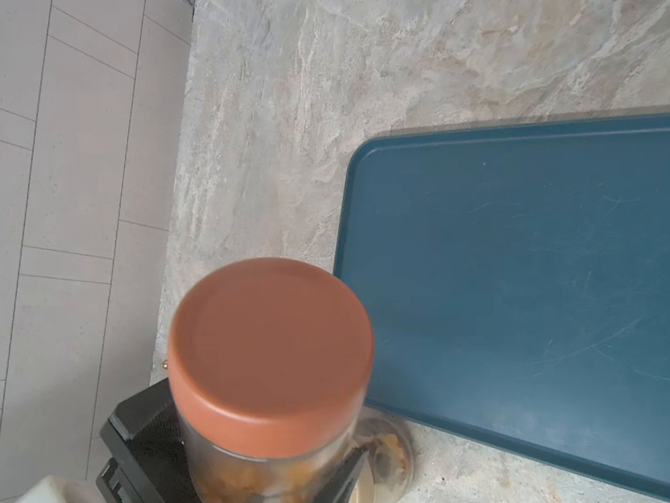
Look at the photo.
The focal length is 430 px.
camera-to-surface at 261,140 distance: 24.0in
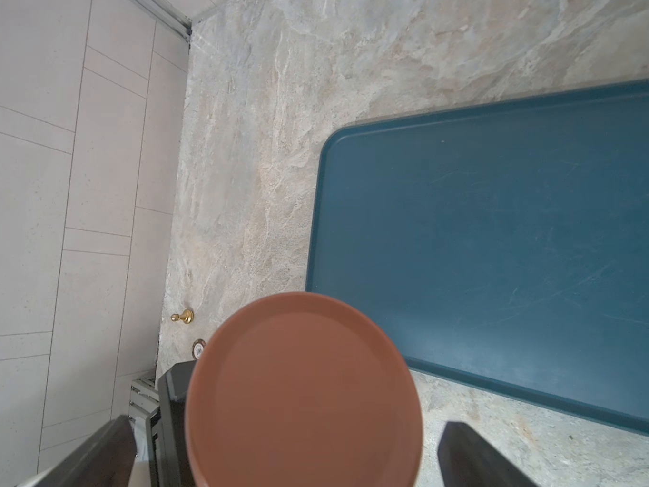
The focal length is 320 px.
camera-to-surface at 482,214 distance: 14.2in
